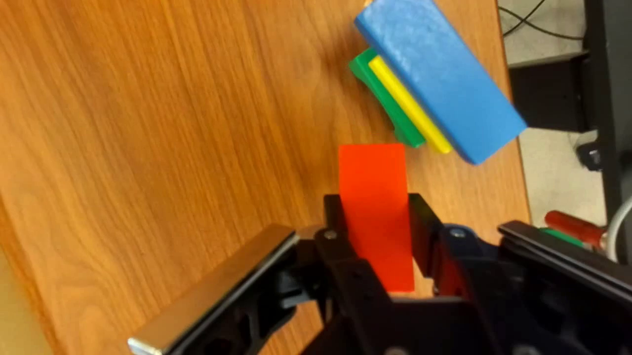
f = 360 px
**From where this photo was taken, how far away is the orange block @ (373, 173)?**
Depth: 16.6 cm.

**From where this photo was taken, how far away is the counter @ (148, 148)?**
Depth: 22.7 cm.

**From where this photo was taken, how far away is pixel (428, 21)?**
Depth: 15.8 cm.

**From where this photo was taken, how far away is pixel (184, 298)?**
Depth: 9.4 cm.

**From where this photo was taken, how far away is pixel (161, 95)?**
Depth: 22.1 cm.

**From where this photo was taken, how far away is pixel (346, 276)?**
Depth: 9.6 cm.

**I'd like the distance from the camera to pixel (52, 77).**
That's 21.7 cm.

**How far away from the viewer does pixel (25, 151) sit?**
The camera is 22.5 cm from pixel (25, 151).

